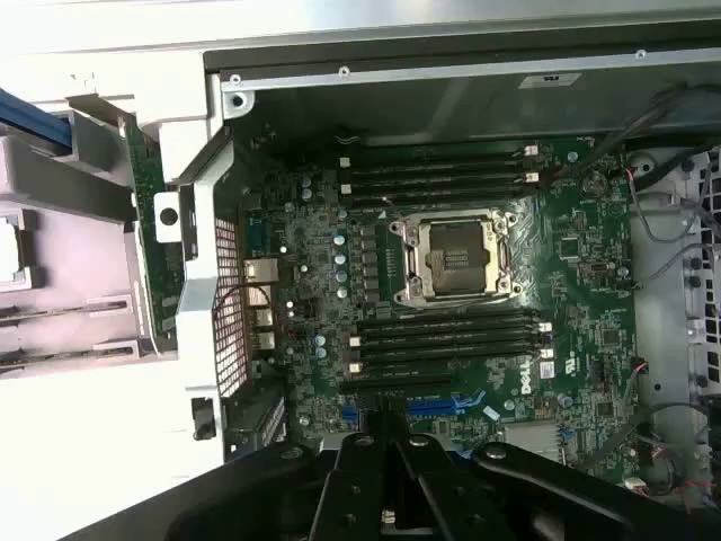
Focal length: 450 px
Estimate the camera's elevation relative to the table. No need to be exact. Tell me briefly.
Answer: The camera is 36 cm above the table.
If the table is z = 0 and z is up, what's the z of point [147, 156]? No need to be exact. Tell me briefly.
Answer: Relative to the table, the height of point [147, 156] is 5 cm.
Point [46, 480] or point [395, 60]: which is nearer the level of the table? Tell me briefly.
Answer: Of point [46, 480] and point [395, 60], point [46, 480] is lower.
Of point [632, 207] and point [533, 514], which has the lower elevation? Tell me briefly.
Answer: The one that's lower is point [632, 207].
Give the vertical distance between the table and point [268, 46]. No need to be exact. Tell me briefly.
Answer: Relative to the table, the height of point [268, 46] is 15 cm.
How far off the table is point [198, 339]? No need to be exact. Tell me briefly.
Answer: Relative to the table, the height of point [198, 339] is 16 cm.
